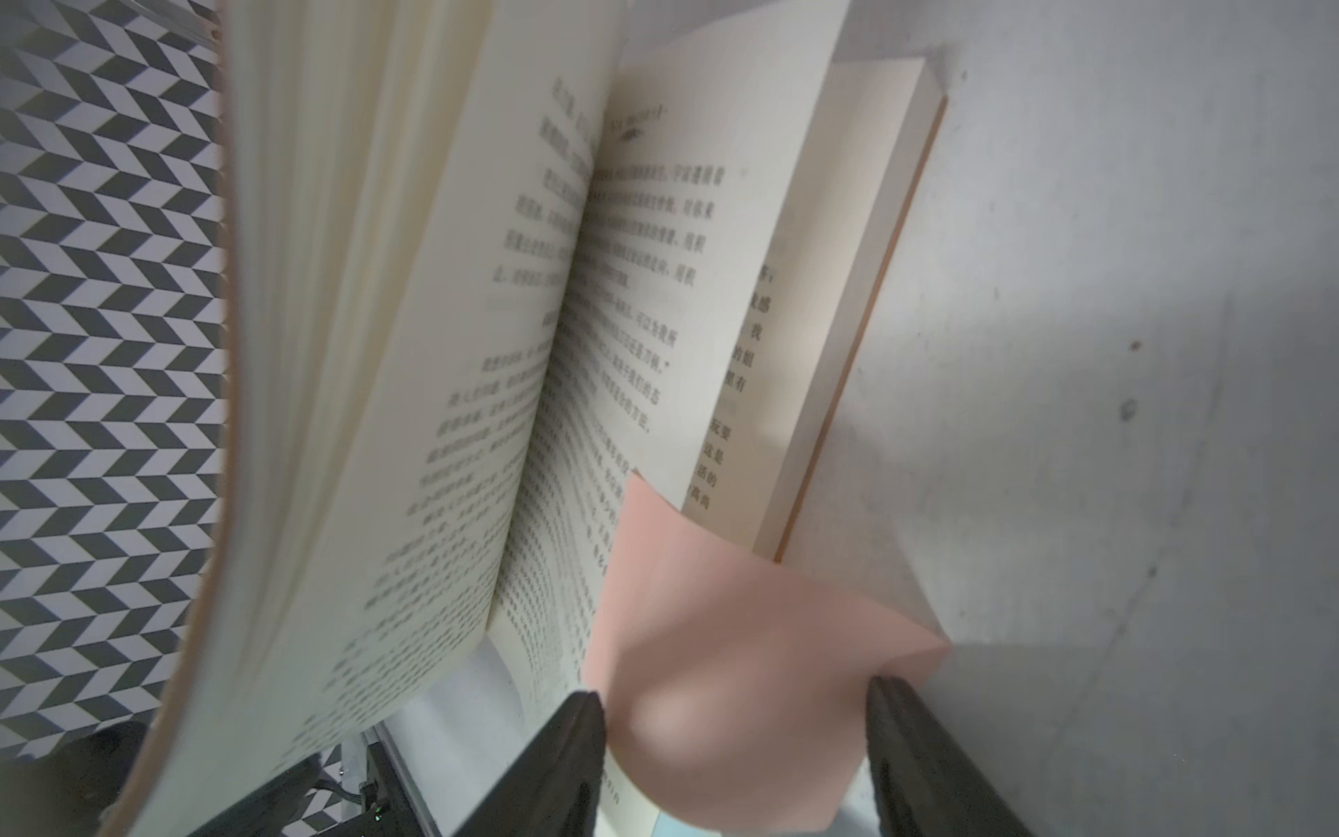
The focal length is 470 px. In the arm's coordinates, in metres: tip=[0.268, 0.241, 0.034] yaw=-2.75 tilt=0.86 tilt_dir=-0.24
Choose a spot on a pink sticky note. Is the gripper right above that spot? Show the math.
Pink sticky note: at (740, 637)
Spot straight below the gripper: (685, 696)
Gap right in the image ≈ 0.011 m
Gap up in the image ≈ 0.014 m
Image right, in the arm's axes = (cos(yaw), sin(yaw)) = (cos(-2.75), sin(-2.75)) = (-0.924, -0.382)
Image up, in the arm's axes = (-sin(yaw), cos(yaw)) = (0.382, -0.924)
Move = gap right × image right + gap up × image up = 0.011 × (-0.924, -0.382) + 0.014 × (0.382, -0.924) = (-0.005, -0.017) m
Target = tip + move = (0.268, 0.241) + (-0.005, -0.017) = (0.263, 0.224) m
Length of the move = √((-0.005)² + (-0.017)²) = 0.018 m
Lined up (within 0.02 m)? 0.018 < 0.02, so yes
